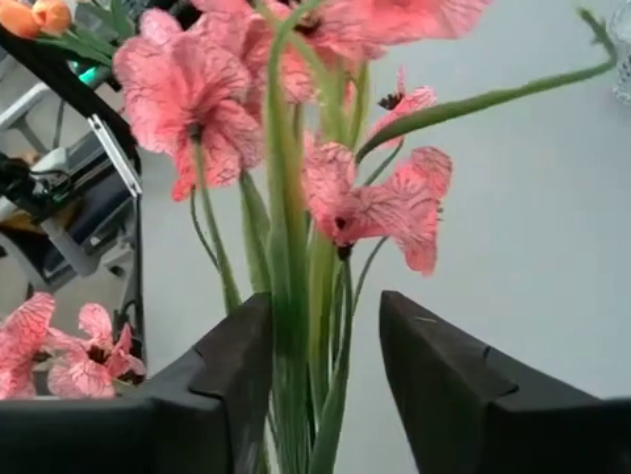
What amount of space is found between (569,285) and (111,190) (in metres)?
1.448

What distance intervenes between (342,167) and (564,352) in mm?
305

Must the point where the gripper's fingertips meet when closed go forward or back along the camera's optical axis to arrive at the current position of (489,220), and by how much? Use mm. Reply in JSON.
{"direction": "forward", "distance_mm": 307}

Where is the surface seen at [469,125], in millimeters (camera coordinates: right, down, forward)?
(172, -125, 486)

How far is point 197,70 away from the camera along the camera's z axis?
0.391 ft

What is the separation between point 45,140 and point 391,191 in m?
1.999

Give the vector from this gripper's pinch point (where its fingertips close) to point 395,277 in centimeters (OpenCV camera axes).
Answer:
(7.5, 2.1, 31.8)

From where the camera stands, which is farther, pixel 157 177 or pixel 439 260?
pixel 157 177

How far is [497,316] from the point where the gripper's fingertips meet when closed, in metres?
0.302

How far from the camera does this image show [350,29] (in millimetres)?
125

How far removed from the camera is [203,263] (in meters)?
0.562

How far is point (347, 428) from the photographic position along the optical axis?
37.2cm

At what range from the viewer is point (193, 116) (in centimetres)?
12.3

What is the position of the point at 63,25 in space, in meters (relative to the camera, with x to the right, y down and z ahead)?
(-0.295, -0.248, 0.475)

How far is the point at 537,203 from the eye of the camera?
1.329 ft

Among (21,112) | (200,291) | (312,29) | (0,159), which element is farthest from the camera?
(21,112)

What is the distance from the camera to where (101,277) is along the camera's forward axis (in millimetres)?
2190

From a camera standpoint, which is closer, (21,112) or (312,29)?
(312,29)

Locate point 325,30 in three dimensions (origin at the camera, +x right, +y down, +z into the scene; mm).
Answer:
(3, -61, 125)

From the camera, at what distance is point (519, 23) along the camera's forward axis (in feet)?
1.757

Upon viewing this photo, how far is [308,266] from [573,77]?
47.4cm

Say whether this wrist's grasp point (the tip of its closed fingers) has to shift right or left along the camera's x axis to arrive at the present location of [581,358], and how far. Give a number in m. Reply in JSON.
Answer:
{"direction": "right", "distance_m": 0.195}

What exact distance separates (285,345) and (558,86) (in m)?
0.476

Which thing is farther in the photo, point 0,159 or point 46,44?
point 0,159

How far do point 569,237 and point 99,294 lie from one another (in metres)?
2.212

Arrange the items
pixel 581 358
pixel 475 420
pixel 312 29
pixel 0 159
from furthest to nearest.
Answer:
1. pixel 0 159
2. pixel 581 358
3. pixel 312 29
4. pixel 475 420

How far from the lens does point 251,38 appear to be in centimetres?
12.4
